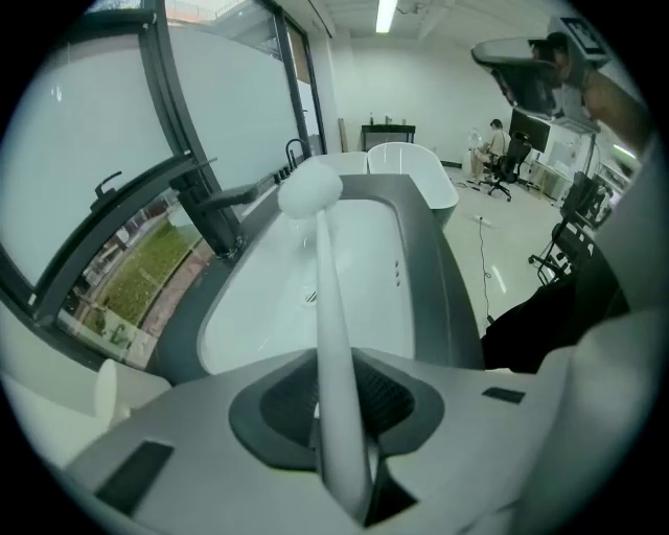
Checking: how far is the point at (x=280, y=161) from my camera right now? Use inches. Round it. 68
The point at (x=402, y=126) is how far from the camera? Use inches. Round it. 113
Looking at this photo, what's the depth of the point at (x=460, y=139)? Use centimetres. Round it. 270
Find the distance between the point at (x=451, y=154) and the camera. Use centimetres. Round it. 304
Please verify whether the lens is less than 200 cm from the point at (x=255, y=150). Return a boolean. True
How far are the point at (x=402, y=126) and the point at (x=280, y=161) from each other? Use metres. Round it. 3.27
